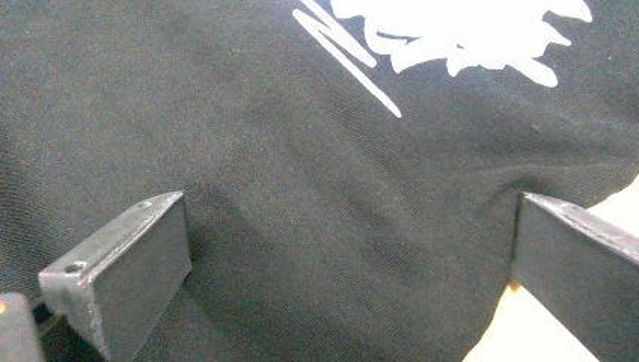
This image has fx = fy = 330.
Question: Which has more distance from the camera: the spot at (198, 61) or the spot at (470, 320)?
Answer: spot at (198, 61)

Question: Hey, which is nearer the camera, the spot at (306, 297) or the spot at (290, 26)?
Answer: spot at (306, 297)

Question: Depth to the spot at (461, 134), please. (Unit: centimetres) Digits only.
Answer: 10.4

